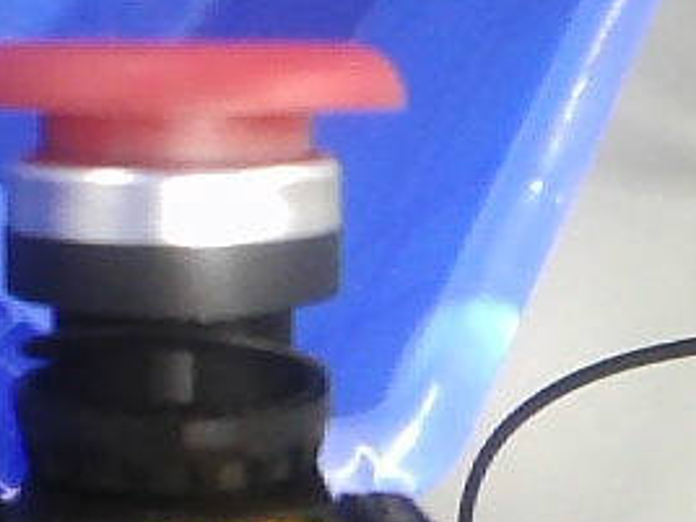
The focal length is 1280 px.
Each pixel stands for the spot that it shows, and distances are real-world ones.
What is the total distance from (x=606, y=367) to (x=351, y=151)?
0.18 meters

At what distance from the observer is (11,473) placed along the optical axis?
24.1cm

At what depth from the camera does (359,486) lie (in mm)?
194

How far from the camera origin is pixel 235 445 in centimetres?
10.4

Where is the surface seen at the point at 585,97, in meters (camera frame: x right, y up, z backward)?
(0.043, 0.030, -0.249)

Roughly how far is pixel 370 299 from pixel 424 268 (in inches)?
0.65

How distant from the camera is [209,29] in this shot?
417 mm

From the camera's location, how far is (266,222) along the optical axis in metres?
0.10

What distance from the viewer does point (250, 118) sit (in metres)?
0.10

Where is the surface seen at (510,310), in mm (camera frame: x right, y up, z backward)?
(27, -8, -220)

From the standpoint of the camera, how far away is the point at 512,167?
233mm

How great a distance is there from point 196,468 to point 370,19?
1.179ft

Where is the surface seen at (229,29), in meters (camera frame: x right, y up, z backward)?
(-0.039, 0.076, -0.421)

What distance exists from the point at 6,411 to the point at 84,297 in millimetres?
132

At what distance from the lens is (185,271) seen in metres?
0.10

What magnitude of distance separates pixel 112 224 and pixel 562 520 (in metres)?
1.48

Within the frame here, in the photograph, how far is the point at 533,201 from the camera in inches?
9.12
